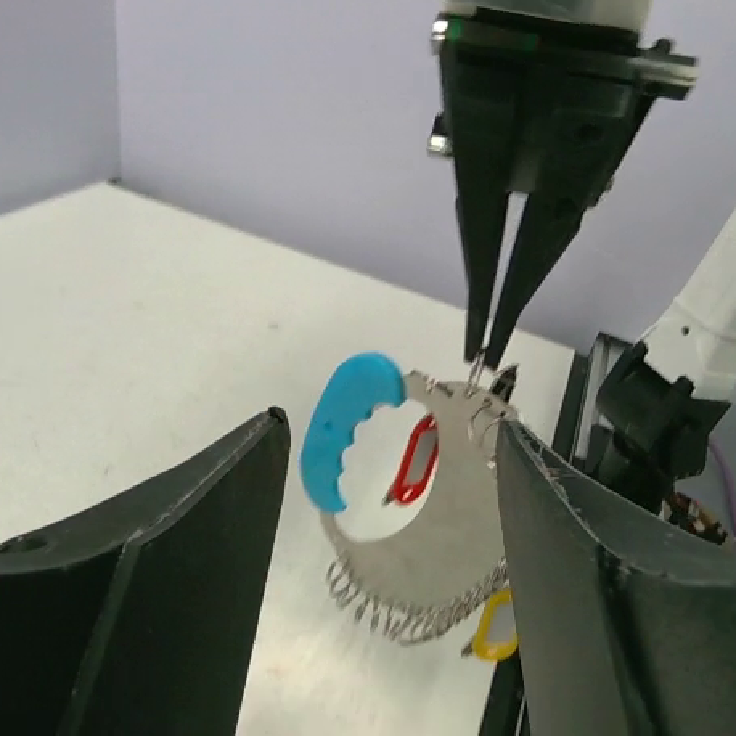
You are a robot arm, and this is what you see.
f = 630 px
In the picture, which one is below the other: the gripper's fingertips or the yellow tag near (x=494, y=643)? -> the yellow tag near (x=494, y=643)
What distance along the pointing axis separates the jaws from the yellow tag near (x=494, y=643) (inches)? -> 1.5 inches
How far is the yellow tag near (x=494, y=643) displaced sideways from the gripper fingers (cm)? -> 6.2 centimeters to the right
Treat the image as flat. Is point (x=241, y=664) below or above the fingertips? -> below
